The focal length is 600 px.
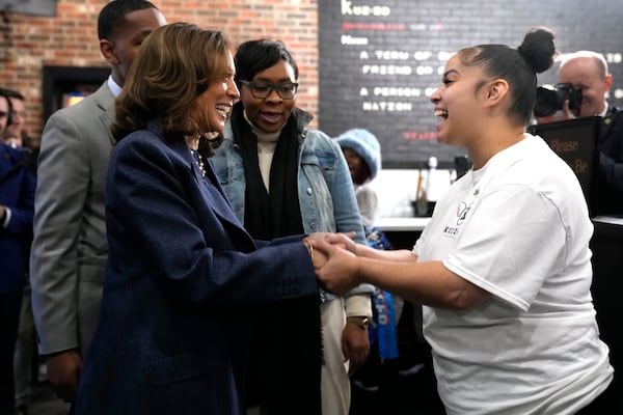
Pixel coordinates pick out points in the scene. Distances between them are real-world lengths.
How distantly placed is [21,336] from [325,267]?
2.92 m

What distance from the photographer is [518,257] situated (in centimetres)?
128

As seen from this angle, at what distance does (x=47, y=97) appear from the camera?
5707 millimetres

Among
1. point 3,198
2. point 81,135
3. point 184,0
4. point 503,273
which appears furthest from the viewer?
point 184,0

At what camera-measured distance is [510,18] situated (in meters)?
5.95

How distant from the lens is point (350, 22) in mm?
5871

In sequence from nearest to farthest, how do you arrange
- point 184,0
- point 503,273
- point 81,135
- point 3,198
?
point 503,273 → point 81,135 → point 3,198 → point 184,0

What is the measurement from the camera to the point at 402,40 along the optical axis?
5.91 m

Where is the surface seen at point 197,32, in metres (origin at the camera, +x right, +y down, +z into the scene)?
(-0.26, -0.40, 1.38)

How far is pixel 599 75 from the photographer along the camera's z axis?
333cm

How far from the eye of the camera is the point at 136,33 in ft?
6.00

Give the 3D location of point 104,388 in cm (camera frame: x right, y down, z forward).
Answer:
(-43, 38, 126)

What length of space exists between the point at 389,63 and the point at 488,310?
4.85m

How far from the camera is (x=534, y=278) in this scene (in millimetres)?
1281

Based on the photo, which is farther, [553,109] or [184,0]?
[184,0]

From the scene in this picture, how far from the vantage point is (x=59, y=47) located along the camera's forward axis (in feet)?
18.8

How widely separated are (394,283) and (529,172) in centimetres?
39

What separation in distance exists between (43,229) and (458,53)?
119 centimetres

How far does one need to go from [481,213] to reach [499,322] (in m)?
0.25

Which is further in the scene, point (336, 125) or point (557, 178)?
point (336, 125)

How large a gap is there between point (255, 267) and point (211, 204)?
0.61 ft

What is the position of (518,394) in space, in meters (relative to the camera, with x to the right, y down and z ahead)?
(0.46, 0.42, 1.35)

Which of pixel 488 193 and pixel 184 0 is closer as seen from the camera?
pixel 488 193
